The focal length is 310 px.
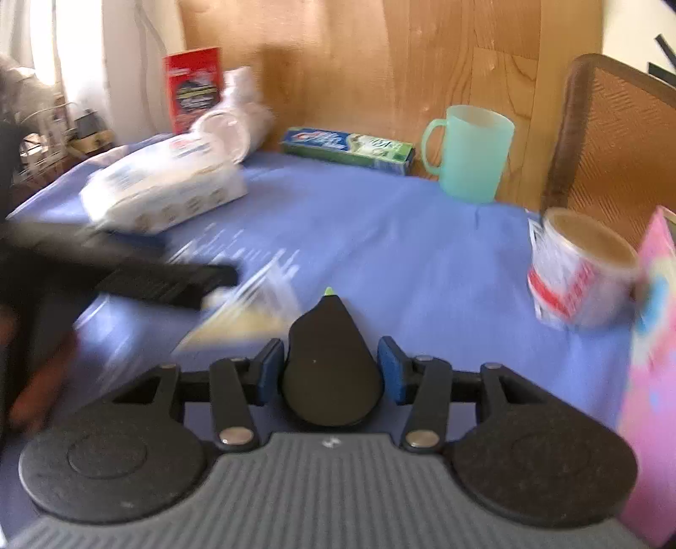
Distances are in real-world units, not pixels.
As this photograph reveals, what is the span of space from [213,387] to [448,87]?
446 mm

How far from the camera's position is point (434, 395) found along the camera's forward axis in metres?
0.07

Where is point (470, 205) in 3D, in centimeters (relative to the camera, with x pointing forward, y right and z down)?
(31.8, 15.5, -7.3)

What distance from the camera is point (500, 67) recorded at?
30.4 cm

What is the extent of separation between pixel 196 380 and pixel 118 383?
103 mm

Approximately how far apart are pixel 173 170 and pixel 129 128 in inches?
22.56

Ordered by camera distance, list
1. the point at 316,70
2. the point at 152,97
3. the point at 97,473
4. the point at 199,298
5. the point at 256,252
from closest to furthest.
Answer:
1. the point at 97,473
2. the point at 199,298
3. the point at 256,252
4. the point at 316,70
5. the point at 152,97

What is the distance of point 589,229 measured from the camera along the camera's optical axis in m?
0.17

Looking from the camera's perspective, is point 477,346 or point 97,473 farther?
point 477,346

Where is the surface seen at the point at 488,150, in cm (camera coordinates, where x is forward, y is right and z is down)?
(29.6, 17.3, -13.3)

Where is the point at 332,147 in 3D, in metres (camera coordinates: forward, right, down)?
(0.417, 0.004, -0.174)

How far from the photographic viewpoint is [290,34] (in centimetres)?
41.6

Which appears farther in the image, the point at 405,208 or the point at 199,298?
the point at 405,208

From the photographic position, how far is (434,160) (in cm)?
38.8

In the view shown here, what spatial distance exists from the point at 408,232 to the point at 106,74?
778 mm

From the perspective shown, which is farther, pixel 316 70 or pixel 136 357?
pixel 316 70

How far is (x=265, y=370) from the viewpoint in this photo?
0.10 meters

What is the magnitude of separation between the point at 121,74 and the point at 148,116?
14.7cm

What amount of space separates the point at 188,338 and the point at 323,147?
13.31 inches

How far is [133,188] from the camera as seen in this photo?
245mm

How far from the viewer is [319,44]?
0.41 metres

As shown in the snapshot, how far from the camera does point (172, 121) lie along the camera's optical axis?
42.4cm

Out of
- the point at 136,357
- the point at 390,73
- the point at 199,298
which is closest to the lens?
the point at 199,298
